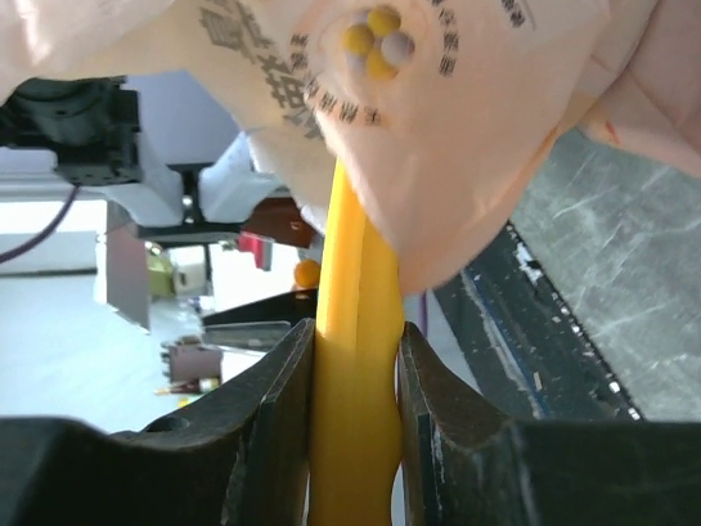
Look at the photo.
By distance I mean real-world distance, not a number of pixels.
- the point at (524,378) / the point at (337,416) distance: 24.8 cm
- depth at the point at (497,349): 35.5 cm
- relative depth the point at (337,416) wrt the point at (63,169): -27.1 cm
